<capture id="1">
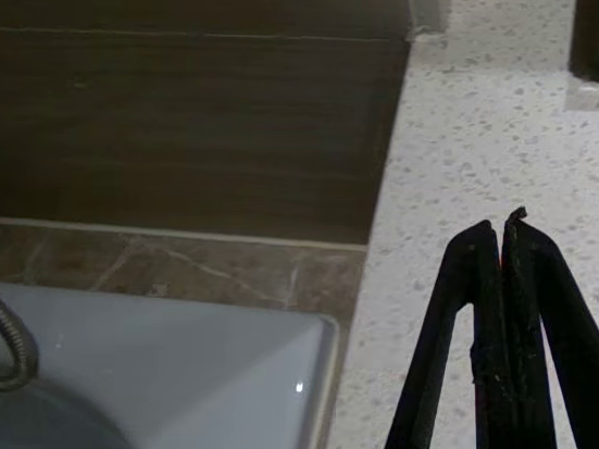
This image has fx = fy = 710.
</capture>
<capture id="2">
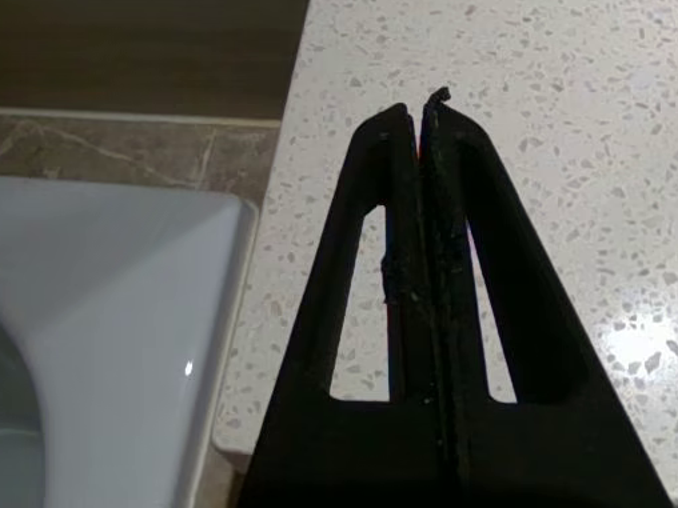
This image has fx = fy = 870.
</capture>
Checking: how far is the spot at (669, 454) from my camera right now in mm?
273 millimetres.
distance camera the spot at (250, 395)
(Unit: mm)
299 millimetres.
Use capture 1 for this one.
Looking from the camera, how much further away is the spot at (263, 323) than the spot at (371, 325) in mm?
272 millimetres.
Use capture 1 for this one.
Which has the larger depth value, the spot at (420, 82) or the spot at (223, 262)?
The spot at (223, 262).
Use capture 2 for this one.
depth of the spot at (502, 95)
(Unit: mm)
340 millimetres.
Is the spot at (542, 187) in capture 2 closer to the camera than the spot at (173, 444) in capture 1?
Yes.
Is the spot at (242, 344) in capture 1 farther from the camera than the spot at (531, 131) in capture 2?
Yes.
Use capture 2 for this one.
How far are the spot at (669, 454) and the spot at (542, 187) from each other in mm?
102 millimetres.
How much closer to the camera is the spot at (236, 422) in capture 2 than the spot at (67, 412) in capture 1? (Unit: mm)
337 millimetres.
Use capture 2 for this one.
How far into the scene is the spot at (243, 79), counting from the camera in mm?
607 millimetres.
